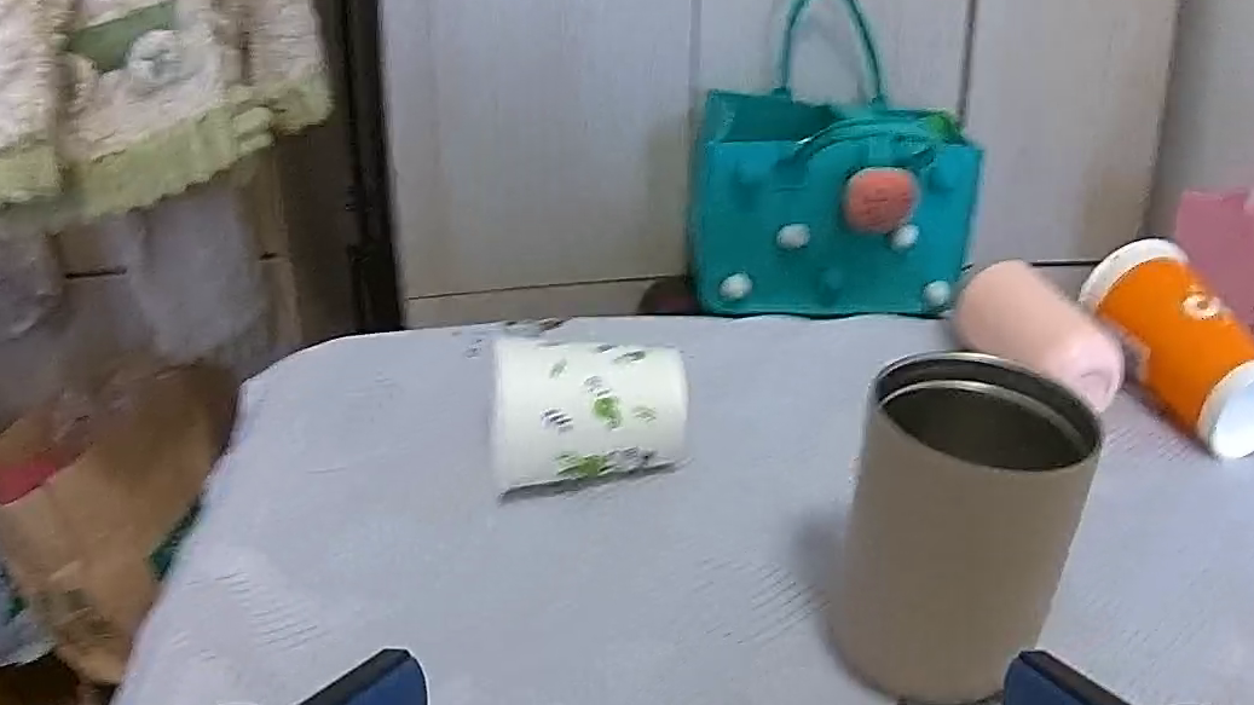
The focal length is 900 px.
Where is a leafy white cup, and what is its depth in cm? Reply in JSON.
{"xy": [593, 416], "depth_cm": 37.4}
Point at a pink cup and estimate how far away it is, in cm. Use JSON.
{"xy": [1038, 324], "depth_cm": 47.2}
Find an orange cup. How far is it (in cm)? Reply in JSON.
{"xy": [1185, 347], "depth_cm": 47.1}
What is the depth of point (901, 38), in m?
1.015
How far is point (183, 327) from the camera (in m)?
0.929
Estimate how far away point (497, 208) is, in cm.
100.8
